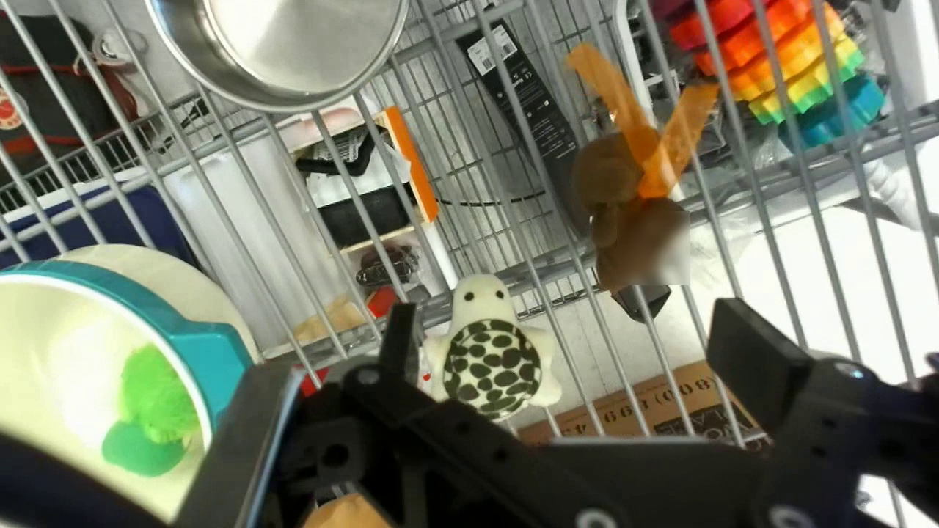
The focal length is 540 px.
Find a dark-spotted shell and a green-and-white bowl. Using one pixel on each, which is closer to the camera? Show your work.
Dark-spotted shell: at (494, 363), depth ≈ 24.7 cm
Green-and-white bowl: at (202, 345), depth ≈ 20.7 cm
Compare the depths: 20.7 < 24.7
Closer: green-and-white bowl
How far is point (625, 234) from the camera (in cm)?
21.0
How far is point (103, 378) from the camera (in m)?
0.258
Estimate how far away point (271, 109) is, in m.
0.205
